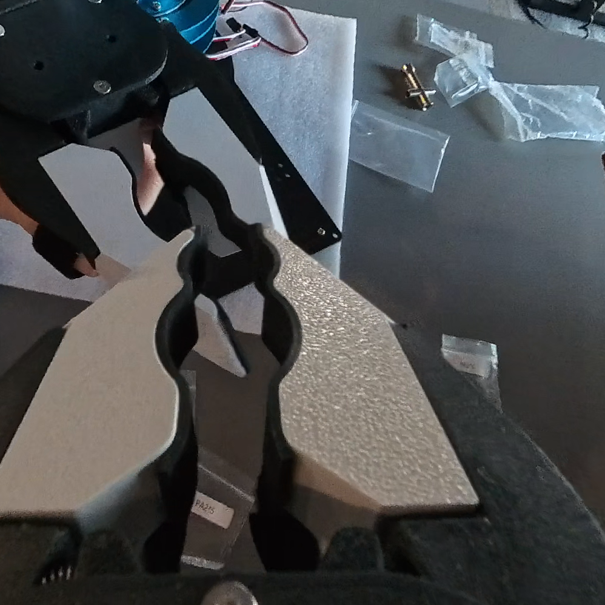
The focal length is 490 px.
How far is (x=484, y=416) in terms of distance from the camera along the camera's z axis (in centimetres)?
8.3

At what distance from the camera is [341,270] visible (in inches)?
13.58

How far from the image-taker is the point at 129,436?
0.072 meters

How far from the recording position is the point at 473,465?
0.246ft

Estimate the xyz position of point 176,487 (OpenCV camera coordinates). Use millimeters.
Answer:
(-19, 27, 73)

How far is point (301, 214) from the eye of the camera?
0.344 metres

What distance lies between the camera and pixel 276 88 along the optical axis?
0.386 meters

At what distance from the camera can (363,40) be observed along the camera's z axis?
1.451 ft

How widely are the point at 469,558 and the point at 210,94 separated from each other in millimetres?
175

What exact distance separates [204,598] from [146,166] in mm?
206

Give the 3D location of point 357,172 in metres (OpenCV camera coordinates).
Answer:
(0.040, -0.101, 0.382)

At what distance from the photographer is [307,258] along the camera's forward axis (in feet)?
0.388

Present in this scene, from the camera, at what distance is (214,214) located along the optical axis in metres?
0.187

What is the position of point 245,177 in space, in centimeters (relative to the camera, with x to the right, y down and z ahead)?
(-2.2, -4.7, 18.1)
